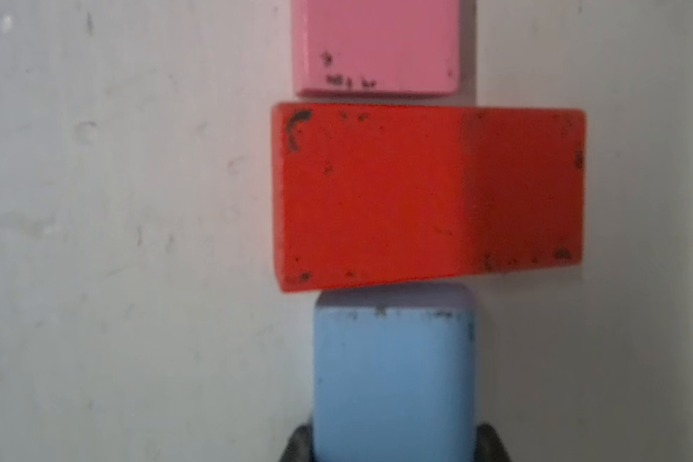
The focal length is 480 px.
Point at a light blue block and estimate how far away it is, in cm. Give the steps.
Location: (391, 335)
Edges: (314, 447), (473, 447)
Apparent span = 473 - 314 = 159 px
Actual span ≈ 2.7 cm
Distance = focal length × actual span / apparent span = 480 × 2.7 / 159 = 8.2 cm
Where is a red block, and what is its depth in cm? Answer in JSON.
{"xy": [414, 192], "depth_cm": 8.5}
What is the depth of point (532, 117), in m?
0.092
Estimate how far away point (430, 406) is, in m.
0.082
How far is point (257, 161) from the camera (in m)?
0.090
